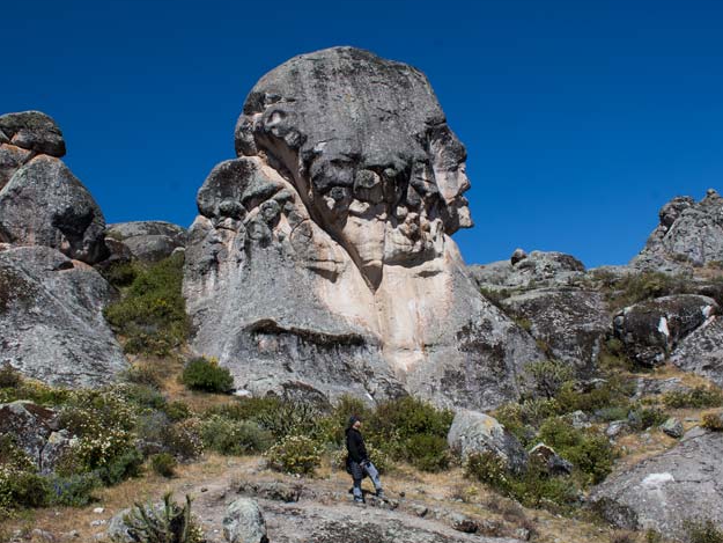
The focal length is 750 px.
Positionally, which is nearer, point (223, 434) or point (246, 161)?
point (223, 434)

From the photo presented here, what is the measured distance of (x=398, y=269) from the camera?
28173 mm

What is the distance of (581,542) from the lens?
13.8 m

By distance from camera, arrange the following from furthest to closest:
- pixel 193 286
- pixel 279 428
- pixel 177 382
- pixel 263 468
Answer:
pixel 193 286, pixel 177 382, pixel 279 428, pixel 263 468

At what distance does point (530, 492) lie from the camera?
1585 cm

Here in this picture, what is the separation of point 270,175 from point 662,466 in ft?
58.9

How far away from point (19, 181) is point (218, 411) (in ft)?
41.5

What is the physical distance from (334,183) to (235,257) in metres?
4.59

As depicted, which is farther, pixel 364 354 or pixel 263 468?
pixel 364 354

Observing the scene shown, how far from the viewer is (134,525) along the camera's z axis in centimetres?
1029

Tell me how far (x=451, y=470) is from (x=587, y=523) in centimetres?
320

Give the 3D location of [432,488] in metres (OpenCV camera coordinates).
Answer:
(1.48, 4.55, 15.74)

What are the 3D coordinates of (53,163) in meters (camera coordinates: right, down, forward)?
(-11.40, -3.99, 27.32)

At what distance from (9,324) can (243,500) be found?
528 inches

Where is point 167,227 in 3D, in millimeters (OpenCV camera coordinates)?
(-10734, -2429, 40908)

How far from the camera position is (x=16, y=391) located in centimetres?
1760

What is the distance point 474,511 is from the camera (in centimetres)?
1440

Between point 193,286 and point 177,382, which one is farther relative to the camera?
point 193,286

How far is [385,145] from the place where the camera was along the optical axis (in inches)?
1110

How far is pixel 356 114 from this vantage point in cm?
2897

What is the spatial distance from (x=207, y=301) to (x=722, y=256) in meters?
31.5

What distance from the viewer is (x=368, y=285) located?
28.0 metres

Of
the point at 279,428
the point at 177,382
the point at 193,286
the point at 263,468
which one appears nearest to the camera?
the point at 263,468
